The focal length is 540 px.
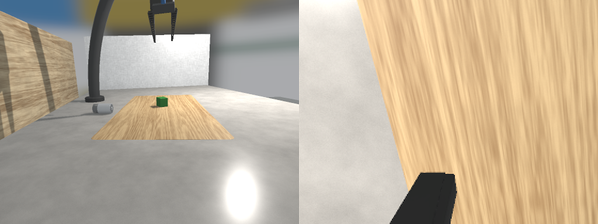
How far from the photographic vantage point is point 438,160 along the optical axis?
40.0cm

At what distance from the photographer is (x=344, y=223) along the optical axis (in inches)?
17.81

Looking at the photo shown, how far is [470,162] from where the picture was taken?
396mm

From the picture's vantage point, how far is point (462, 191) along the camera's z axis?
1.354ft

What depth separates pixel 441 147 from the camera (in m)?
0.39

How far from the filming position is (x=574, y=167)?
0.38 meters
